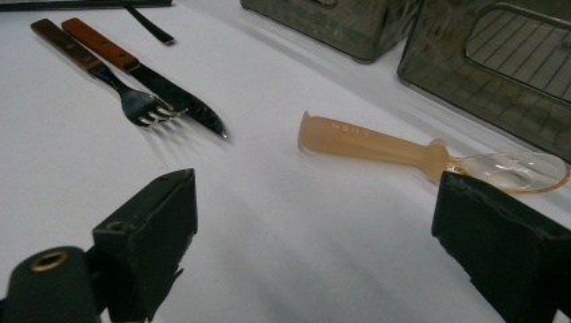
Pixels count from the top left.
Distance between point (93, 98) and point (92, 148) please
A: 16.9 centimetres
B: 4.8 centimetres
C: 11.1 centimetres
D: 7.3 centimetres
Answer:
B
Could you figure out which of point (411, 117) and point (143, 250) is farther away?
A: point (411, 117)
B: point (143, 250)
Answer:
A
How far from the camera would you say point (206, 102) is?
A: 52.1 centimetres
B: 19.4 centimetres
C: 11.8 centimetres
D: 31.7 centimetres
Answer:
B
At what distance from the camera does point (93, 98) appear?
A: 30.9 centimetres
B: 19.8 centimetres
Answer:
B
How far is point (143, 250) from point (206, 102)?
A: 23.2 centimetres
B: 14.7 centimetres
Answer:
B
